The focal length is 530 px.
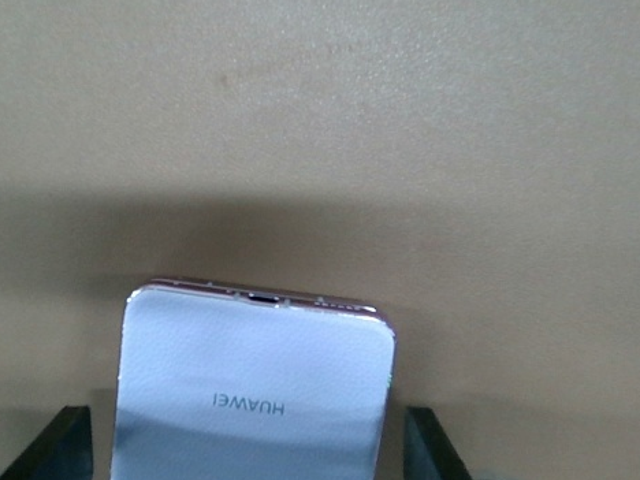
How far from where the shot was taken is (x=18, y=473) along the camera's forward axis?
0.11 m

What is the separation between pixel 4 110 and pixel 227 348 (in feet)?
0.30

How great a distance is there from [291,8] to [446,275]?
88mm

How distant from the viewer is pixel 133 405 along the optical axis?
0.14 m

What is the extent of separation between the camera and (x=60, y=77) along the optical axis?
0.14m

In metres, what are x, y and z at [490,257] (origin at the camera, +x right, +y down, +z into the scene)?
(0.050, 0.005, 0.160)

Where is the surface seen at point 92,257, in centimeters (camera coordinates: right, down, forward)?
(-6.7, 0.5, 15.1)

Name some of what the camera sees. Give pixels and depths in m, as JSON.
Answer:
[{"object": "white-lavender phone", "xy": [250, 425], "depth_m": 0.148}]

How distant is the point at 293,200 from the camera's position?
15.3 centimetres

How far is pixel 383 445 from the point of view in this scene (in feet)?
0.56

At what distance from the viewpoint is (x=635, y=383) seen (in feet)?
0.56

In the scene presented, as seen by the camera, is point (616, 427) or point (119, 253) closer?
point (119, 253)

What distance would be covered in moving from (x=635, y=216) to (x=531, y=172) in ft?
0.11

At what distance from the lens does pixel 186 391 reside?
0.14 meters

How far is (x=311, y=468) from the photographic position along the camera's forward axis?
151mm

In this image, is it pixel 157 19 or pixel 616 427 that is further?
pixel 616 427

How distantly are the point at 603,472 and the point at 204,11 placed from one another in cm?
18.5
